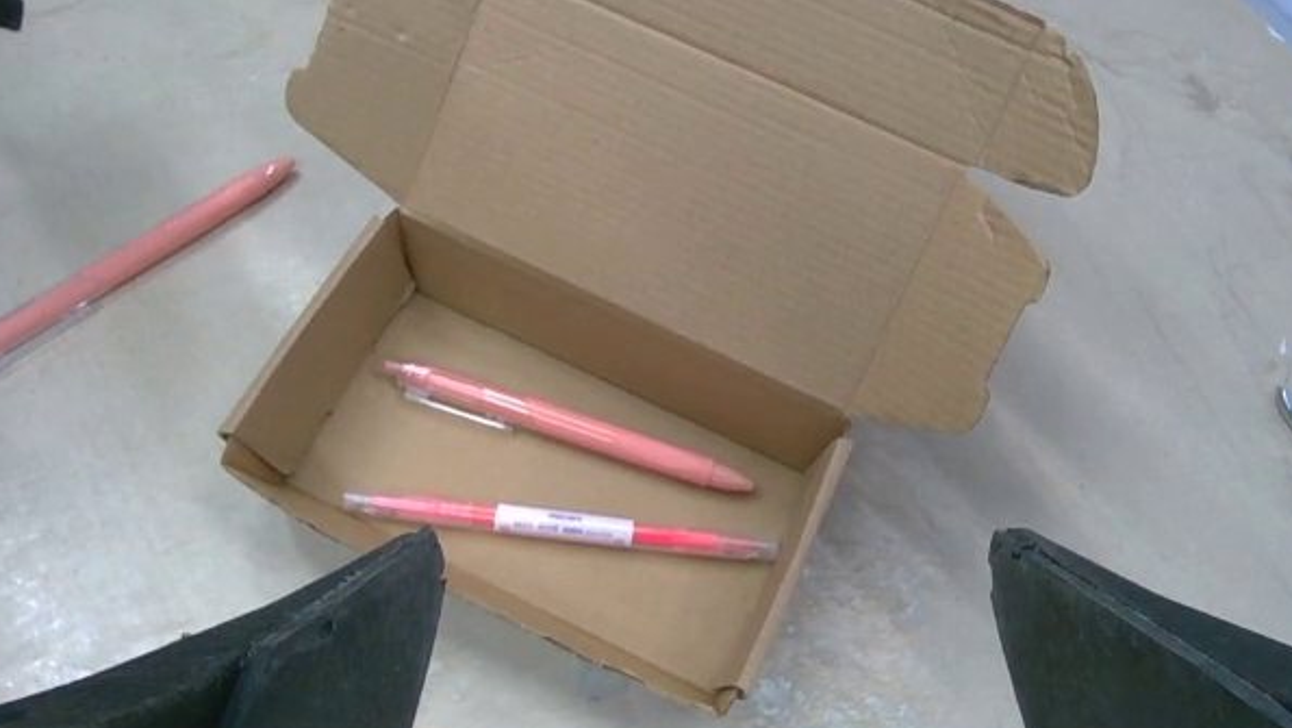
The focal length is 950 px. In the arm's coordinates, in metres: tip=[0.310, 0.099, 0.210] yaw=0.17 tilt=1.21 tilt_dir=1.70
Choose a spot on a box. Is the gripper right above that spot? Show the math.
Box: at (669, 114)
Spot straight below the gripper: (647, 724)
Error right in the image ≈ -0.004 m
Error up in the image ≈ 0.176 m
Image right, in the arm's axes = (cos(yaw), sin(yaw)) = (cos(0.17), sin(0.17)) = (0.986, 0.169)
Image up, in the arm's axes = (-sin(yaw), cos(yaw)) = (-0.169, 0.986)
Move = error right × image right + error up × image up = -0.004 × (0.986, 0.169) + 0.176 × (-0.169, 0.986) = (-0.034, 0.173) m
Goal = tip + move = (0.310, 0.099) + (-0.034, 0.173) = (0.276, 0.272) m
Distance to move = √((-0.034)² + 0.173²) = 0.176 m
Lined up (within 0.02 m)? 0.176 ≥ 0.02, so no
